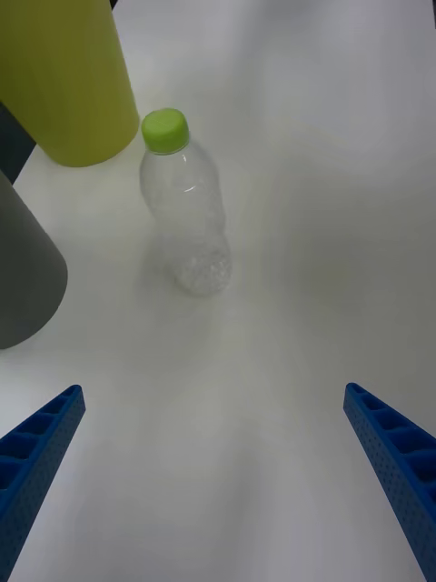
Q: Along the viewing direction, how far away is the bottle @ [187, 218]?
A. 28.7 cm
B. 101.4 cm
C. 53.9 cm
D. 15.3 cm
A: A
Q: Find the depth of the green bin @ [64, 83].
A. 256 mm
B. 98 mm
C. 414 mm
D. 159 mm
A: C
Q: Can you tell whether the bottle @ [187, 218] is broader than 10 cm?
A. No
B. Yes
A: A
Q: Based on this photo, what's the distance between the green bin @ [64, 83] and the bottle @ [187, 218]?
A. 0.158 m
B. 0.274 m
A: B
